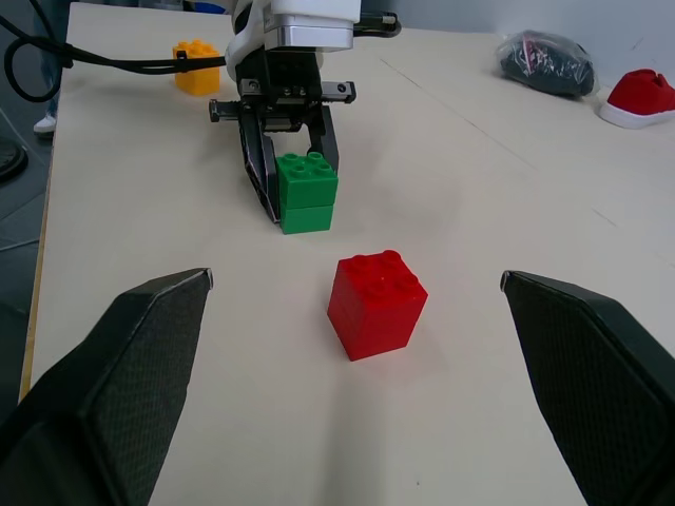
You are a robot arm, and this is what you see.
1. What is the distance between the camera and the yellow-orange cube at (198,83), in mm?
I'd say 379 mm.
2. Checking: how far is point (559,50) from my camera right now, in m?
Point (559,50) sits about 0.636 m away.
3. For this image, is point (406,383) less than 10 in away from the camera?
Yes
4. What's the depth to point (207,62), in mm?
Point (207,62) sits about 346 mm away.
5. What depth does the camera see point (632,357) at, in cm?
Somewhere near 6.1 cm.
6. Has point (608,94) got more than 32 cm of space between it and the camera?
Yes
